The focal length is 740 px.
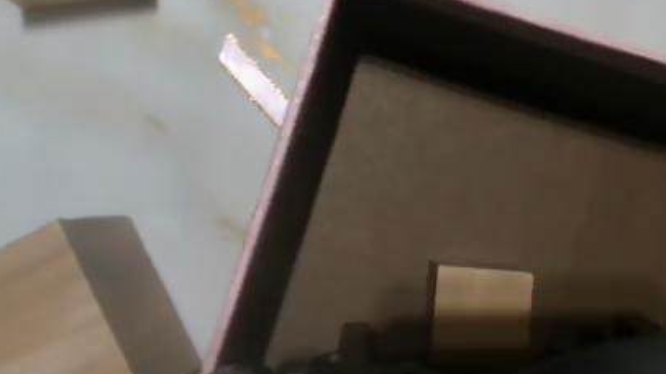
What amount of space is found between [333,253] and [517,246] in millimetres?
63

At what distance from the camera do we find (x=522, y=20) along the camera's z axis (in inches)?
7.16

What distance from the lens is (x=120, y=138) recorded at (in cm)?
26.5

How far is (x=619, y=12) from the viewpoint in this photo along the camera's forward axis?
10.12 inches

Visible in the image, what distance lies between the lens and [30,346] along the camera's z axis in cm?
20.7

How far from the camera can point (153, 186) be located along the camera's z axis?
0.26 metres

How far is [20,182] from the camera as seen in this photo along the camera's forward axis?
0.872 ft

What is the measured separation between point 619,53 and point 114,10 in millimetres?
173

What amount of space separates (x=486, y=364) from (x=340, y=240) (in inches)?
2.54

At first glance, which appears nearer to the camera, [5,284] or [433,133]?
[5,284]

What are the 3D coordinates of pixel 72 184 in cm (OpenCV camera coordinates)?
(-9.1, -0.1, 26.5)

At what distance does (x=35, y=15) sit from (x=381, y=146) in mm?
131

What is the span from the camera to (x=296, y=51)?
10.33 inches

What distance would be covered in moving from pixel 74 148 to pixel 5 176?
26 mm

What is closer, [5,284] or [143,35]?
[5,284]

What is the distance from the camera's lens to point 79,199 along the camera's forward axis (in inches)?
10.43

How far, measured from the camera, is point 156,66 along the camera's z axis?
0.869 ft

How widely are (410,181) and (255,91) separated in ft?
0.21

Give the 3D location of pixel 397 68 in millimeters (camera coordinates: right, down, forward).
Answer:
(22, -41, 254)

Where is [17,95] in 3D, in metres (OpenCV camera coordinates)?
(-0.110, -0.032, 0.267)

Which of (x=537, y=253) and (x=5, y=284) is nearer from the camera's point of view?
(x=5, y=284)
